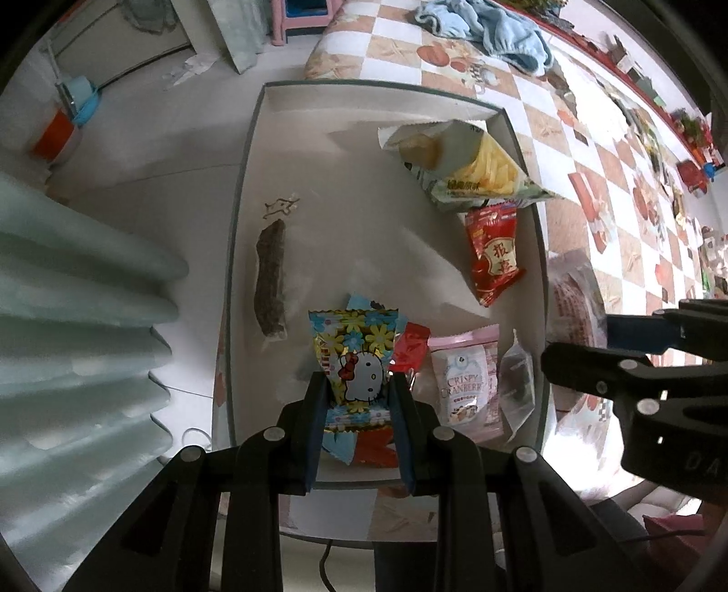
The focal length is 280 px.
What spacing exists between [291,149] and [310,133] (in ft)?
0.071

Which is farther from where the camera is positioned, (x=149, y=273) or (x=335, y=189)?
(x=149, y=273)

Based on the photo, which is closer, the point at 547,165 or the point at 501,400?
the point at 501,400

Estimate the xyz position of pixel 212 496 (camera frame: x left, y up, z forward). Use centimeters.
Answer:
(4.3, -5.5, 6.1)

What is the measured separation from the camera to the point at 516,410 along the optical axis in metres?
0.154

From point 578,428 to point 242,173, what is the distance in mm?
342

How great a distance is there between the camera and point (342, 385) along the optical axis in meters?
0.112

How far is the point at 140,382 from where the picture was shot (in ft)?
1.978

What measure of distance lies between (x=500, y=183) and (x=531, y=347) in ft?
0.371

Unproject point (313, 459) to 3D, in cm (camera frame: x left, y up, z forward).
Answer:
(1.4, -4.5, 7.6)

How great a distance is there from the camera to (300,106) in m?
0.183

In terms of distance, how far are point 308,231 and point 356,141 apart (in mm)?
84

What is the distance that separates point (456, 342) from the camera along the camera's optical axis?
0.553 ft

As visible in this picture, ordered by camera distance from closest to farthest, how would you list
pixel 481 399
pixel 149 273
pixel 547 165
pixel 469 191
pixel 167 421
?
pixel 469 191 < pixel 481 399 < pixel 547 165 < pixel 149 273 < pixel 167 421

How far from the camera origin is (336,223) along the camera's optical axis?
0.592 ft

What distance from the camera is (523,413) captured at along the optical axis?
5.96 inches

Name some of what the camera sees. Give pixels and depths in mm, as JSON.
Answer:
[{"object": "dark strip-shaped snack", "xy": [271, 278], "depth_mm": 159}, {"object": "Hello Kitty packet", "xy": [355, 359], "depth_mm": 110}, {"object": "chips bag", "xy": [463, 168], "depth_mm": 130}, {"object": "red packet", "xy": [493, 253], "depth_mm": 156}]

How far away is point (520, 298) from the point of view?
7.19 inches
